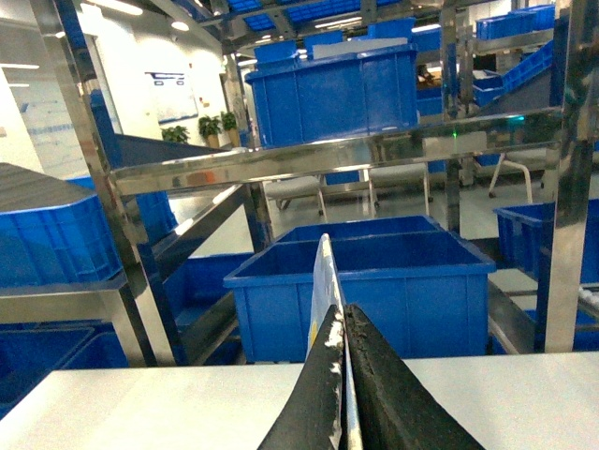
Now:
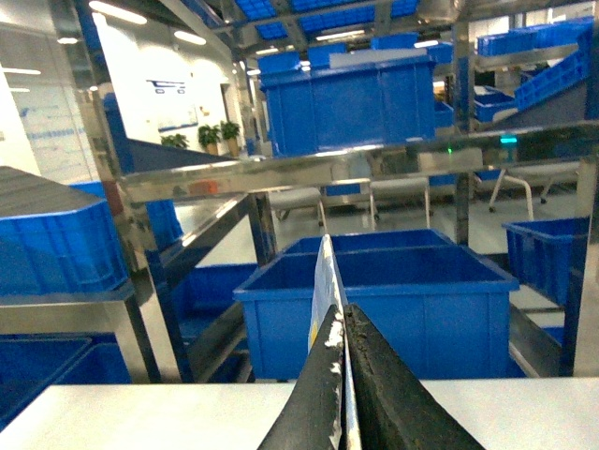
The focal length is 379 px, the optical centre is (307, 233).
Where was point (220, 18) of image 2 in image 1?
[208, 10]
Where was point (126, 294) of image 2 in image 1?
[120, 284]
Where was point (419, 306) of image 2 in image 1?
[401, 289]
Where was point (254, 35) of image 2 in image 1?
[243, 26]
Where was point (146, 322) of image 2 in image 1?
[140, 310]
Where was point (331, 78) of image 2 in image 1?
[315, 68]
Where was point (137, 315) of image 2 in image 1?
[131, 303]
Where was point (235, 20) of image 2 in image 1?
[224, 12]
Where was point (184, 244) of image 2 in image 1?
[177, 235]
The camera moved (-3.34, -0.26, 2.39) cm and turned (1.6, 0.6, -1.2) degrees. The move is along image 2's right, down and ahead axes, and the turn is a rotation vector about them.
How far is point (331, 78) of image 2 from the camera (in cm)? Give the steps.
In image 1: (315, 68)
Lens distortion: small
Without the rotation = (315, 68) rotated by (-1.6, -0.6, 1.2) degrees = (314, 81)
Parallax in x = 314 - 331 = -17 px
Pixels from centre = 314 - 307 = 7 px
Depth = (focal length * move right - pixels from centre * move ahead) / parallax = (379 * (-3.34) - 7 * 2.39) / (-17) = (-1265.86 - 16.73) / (-17) = -1282.59 / (-17) = 75.4 cm
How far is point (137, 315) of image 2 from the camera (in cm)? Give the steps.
In image 1: (131, 303)
Lens distortion: small
Without the rotation = (131, 303) rotated by (-1.6, -0.6, 1.2) degrees = (124, 311)
Parallax in x = 124 - 137 = -13 px
Pixels from centre = 124 - 307 = -183 px
Depth = (focal length * move right - pixels from centre * move ahead) / parallax = (379 * (-3.34) - (-183) * 2.39) / (-13) = (-1265.86 - (-437.37)) / (-13) = -828.49 / (-13) = 63.7 cm
